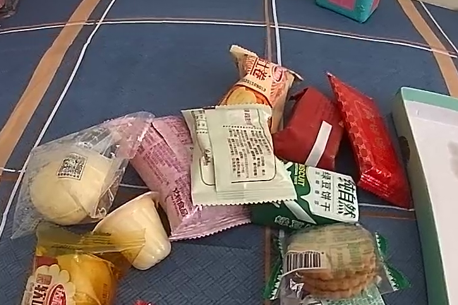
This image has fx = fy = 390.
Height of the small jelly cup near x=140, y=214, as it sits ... 3.5 cm
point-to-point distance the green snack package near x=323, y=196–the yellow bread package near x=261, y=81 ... 10.4 cm
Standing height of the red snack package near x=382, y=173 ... 2.9 cm
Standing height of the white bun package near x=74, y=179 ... 6.3 cm
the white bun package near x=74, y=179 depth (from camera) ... 21.3 cm
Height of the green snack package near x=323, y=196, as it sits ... 2.6 cm
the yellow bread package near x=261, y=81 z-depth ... 28.2 cm
